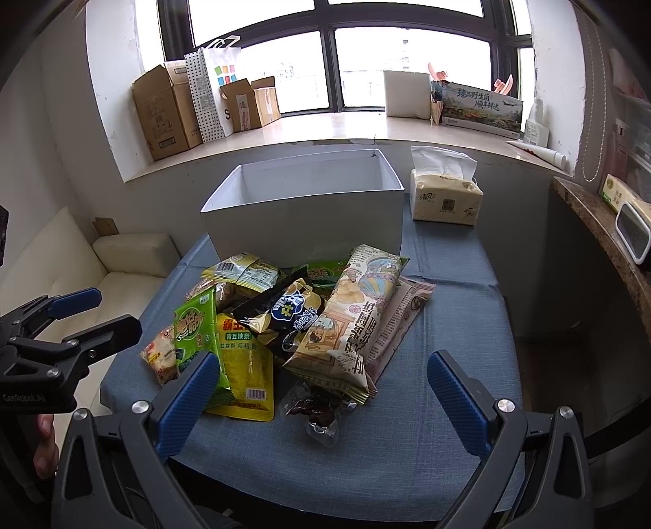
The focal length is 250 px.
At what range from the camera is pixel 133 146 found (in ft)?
2.240

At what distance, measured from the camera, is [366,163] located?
1.496ft

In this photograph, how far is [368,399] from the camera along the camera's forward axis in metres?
0.236

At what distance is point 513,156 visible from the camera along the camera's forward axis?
1.325 feet

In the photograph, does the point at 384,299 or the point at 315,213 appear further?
the point at 315,213

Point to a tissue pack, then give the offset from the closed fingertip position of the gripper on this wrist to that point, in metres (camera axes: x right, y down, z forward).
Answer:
(446, 197), offset (0.228, -0.190, 0.269)

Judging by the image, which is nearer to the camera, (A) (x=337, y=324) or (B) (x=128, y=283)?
(A) (x=337, y=324)

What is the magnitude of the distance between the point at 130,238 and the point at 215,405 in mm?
1005

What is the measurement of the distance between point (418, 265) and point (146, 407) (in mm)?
375

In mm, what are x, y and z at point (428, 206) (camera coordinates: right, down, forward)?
(200, -139, 422)

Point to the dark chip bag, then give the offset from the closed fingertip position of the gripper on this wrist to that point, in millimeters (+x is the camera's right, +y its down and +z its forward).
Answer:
[285, 318], offset (-37, 1, 123)

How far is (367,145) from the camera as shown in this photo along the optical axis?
49.1 cm

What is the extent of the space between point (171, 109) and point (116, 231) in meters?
0.662

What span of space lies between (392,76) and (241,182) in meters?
0.639

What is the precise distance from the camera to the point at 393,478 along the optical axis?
6.76 inches

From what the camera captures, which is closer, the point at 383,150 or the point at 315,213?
the point at 315,213

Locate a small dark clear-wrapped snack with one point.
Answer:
[315, 407]

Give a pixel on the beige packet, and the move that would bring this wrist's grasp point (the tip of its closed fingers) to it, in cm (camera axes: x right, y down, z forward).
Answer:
(350, 309), offset (2.6, -1.0, 10.2)

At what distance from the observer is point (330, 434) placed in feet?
0.647

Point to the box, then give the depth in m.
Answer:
(301, 220), 0.332 m

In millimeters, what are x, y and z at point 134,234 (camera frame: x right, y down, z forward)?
(-839, -214, 880)

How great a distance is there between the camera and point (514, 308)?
0.693 m
